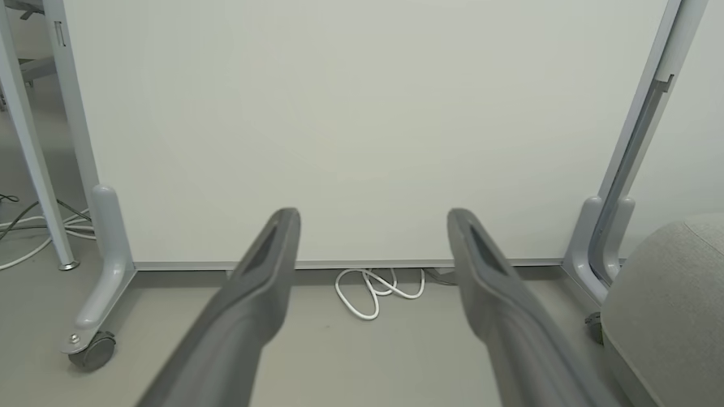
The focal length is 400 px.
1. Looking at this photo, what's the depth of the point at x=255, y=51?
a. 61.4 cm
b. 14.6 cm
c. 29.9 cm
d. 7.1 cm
a.
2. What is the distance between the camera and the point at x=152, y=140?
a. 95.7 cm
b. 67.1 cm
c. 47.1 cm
b.
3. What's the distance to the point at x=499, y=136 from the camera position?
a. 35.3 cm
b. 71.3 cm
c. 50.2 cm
b.
